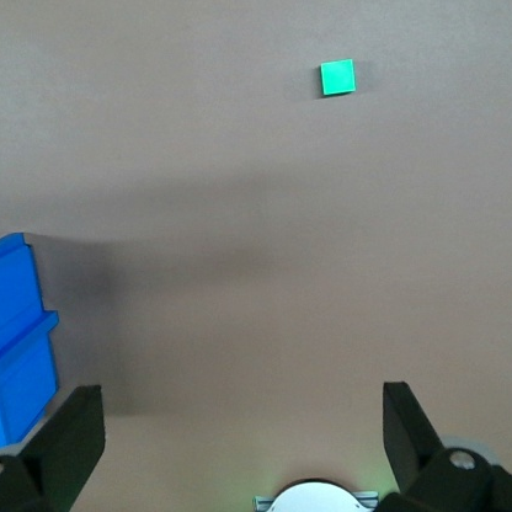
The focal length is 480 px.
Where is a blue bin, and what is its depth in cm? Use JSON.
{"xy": [3, 371], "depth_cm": 54.7}
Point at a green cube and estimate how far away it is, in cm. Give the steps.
Position in the image: (336, 72)
Edges: (336, 60), (339, 92)
Size in the image = sqrt((339 - 336)**2 + (92 - 60)**2) = 32 px
True size ~ 3.6 cm
Distance = focal length * true size / size in the image = 480 * 3.6 / 32 = 54.0 cm
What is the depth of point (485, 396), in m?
0.651
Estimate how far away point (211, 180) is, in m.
0.605
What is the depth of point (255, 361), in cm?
66.3
